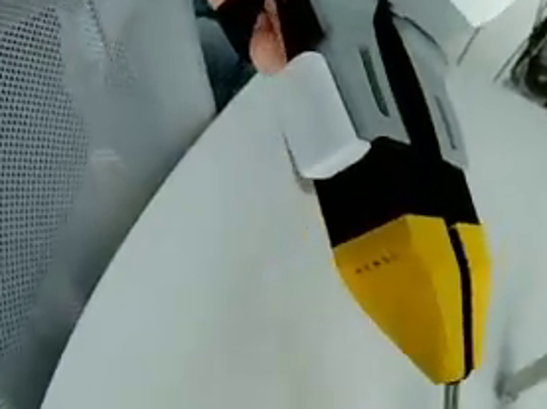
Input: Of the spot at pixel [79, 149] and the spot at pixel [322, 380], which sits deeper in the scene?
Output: The spot at pixel [79, 149]
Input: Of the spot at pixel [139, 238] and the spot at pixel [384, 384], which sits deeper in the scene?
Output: The spot at pixel [139, 238]
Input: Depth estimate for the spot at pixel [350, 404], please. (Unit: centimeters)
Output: Around 21.3 cm
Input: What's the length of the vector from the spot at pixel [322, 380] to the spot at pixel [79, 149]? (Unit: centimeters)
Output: Around 21.6 cm
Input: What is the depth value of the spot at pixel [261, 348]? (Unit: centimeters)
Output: Around 23.1 cm
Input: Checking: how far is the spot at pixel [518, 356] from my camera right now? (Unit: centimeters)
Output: Around 23.8 cm
